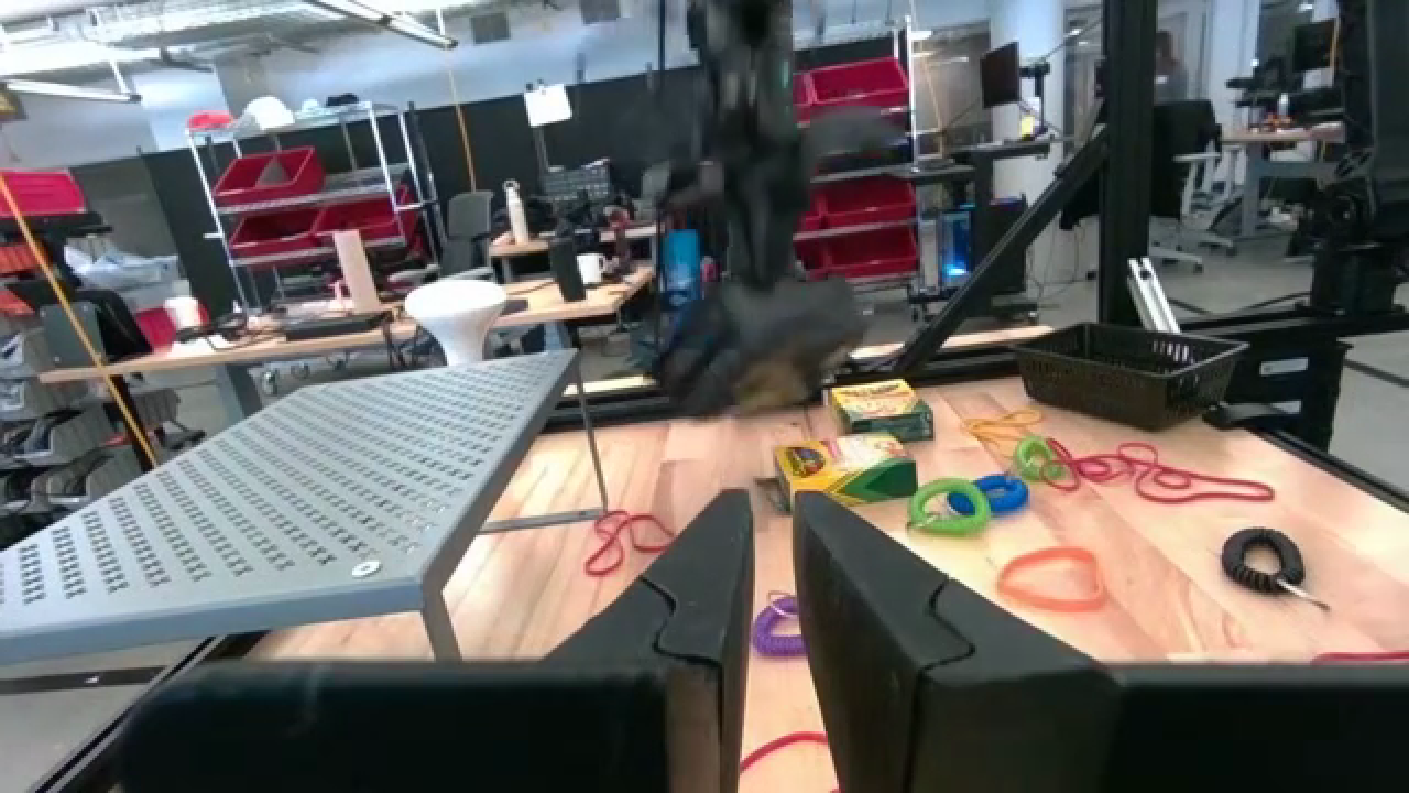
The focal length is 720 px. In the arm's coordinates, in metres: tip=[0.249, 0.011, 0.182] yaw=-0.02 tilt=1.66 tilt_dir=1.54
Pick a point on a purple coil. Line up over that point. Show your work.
Purple coil: at (776, 646)
Spot straight below the gripper: below the image
Offset right in the image ≈ -0.007 m
Offset up in the image ≈ 0.242 m
Image right, in the arm's axes = (cos(yaw), sin(yaw)) = (cos(-0.02), sin(-0.02)) = (1.000, -0.020)
Image up, in the arm's axes = (-sin(yaw), cos(yaw)) = (0.020, 1.000)
Move = offset right × image right + offset up × image up = -0.007 × (1.000, -0.020) + 0.242 × (0.020, 1.000) = (-0.002, 0.242) m
Target = tip + move = (0.249, 0.011) + (-0.002, 0.242) = (0.247, 0.253) m
Distance to move = √((-0.002)² + 0.242²) = 0.242 m
Lined up before moving (within 0.02 m)? 0.242 ≥ 0.02, so no
